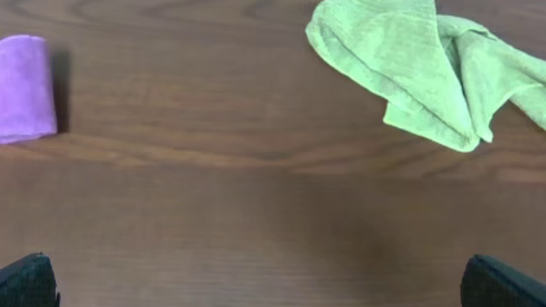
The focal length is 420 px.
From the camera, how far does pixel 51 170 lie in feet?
1.39

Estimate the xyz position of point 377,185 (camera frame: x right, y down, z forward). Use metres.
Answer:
(0.109, 0.033, 0.450)

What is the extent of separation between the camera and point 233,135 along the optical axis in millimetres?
467

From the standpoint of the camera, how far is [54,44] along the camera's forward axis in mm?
518

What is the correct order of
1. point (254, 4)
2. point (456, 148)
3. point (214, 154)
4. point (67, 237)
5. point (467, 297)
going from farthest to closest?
1. point (254, 4)
2. point (456, 148)
3. point (214, 154)
4. point (67, 237)
5. point (467, 297)

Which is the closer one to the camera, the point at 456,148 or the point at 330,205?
the point at 330,205

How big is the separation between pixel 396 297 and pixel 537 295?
33.6cm

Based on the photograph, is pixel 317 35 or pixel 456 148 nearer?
pixel 456 148

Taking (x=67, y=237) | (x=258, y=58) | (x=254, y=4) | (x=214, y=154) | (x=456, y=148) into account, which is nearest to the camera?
(x=67, y=237)

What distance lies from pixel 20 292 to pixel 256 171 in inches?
14.39

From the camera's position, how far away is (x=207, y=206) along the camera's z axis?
1.372ft

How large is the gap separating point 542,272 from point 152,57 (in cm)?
48.3

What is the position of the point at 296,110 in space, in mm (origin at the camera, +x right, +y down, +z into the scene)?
(27, -51, 494)

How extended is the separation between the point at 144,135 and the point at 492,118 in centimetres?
41.0

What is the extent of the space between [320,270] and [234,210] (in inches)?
3.90

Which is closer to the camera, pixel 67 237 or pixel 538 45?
pixel 67 237

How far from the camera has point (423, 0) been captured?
515 mm

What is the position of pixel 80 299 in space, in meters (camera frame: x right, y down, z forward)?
(-0.167, 0.127, 0.360)

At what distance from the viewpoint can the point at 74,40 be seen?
52.5cm

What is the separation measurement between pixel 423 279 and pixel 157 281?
244 mm

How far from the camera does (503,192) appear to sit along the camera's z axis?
0.46 metres

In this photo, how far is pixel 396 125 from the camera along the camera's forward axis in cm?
49.4

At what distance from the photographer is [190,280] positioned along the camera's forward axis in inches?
14.91
